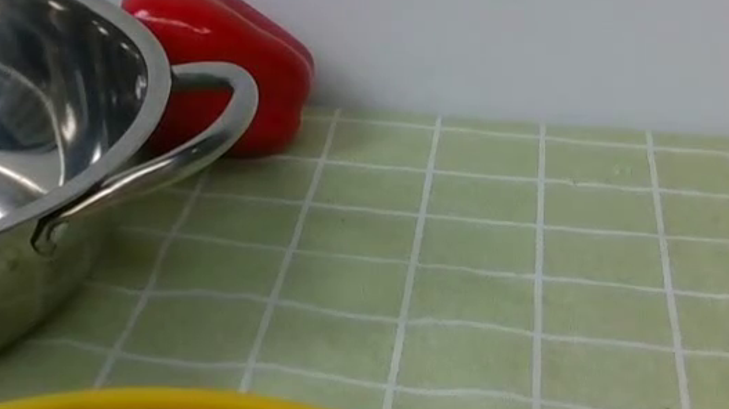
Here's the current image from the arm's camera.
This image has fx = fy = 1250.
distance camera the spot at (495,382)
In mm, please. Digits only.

420

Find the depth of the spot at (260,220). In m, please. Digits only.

0.510

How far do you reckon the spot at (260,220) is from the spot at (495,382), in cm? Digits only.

13.6

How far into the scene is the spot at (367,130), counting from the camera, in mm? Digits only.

584

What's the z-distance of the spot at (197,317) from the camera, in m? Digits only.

0.447

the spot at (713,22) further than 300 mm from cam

Yes

